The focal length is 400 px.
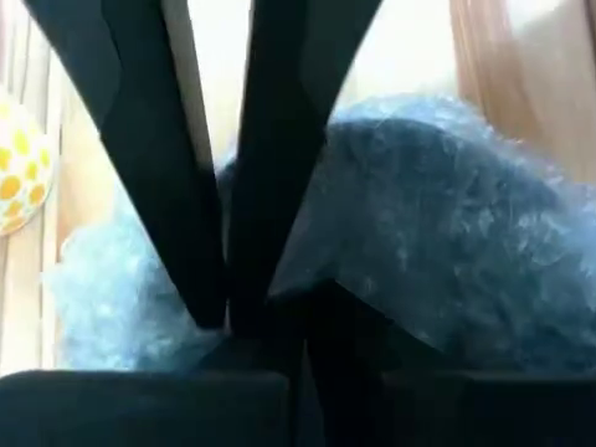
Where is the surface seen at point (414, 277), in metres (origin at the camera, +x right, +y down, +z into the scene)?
(0.028, 0.013, 0.100)

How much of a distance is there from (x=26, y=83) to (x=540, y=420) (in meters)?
0.161

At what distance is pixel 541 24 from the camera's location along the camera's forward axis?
134 mm

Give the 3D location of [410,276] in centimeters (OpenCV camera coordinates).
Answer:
(2.7, 1.3, 10.0)

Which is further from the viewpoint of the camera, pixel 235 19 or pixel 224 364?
pixel 235 19

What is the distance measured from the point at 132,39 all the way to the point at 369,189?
6.4cm

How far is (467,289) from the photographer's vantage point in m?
0.100

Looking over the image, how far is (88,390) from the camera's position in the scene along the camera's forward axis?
0.034 metres

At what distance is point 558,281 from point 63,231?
143 millimetres

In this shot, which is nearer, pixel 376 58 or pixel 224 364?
pixel 224 364

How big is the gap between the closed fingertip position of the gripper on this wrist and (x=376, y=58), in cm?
7.9

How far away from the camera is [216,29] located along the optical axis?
132 mm

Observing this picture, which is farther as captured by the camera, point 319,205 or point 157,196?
point 319,205

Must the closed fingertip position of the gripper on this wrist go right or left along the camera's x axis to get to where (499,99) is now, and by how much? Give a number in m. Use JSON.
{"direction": "right", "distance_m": 0.060}

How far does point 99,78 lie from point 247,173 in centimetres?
2.8

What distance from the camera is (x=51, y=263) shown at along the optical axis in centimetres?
12.8

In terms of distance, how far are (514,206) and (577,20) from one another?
0.080 metres

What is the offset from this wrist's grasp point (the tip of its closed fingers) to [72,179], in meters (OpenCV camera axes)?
(-0.079, -0.034, 0.020)

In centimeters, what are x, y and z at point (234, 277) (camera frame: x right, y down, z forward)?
(-1.3, 1.1, 8.3)

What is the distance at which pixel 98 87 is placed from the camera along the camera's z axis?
0.061 meters

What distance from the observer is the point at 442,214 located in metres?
0.102

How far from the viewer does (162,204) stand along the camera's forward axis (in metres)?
0.073

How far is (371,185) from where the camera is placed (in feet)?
0.337

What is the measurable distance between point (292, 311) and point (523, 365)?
0.059 m
